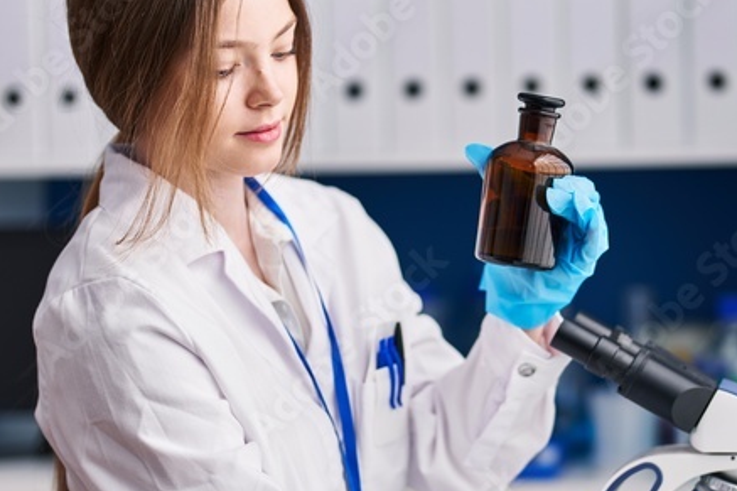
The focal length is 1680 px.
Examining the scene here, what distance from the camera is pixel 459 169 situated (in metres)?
2.83

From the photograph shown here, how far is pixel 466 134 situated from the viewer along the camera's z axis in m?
2.70

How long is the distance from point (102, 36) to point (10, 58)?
1.31 m

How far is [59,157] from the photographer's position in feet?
9.36

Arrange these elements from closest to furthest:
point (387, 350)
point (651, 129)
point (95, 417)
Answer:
1. point (95, 417)
2. point (387, 350)
3. point (651, 129)

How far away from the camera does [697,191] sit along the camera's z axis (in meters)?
2.97

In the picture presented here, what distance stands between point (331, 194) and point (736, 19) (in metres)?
0.95

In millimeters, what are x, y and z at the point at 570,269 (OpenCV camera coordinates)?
(199, 23, 1646)

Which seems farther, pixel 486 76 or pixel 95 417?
pixel 486 76

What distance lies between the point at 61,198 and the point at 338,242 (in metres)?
1.47

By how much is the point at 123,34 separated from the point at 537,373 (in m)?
0.55

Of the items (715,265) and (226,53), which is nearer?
(226,53)

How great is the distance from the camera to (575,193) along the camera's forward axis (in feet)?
5.19

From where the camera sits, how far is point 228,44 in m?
1.58

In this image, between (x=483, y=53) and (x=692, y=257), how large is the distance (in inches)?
23.0

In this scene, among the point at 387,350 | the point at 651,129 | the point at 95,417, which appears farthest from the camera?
the point at 651,129

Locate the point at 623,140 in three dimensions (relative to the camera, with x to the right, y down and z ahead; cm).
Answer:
(40, -17, 265)

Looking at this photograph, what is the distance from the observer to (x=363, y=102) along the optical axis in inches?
108

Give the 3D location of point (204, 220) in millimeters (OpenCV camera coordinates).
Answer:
(-156, -24, 1632)

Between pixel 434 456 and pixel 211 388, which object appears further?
pixel 434 456

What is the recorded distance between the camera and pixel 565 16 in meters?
2.65

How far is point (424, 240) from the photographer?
3.09 metres

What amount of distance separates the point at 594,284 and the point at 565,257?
141 cm
